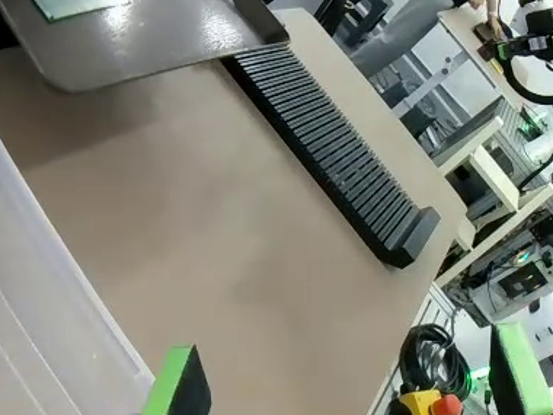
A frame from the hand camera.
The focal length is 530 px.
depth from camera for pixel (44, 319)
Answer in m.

Roughly 0.387 m.

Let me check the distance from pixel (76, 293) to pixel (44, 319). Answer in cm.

Roughly 6.7 cm.

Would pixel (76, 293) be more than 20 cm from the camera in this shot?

Yep.

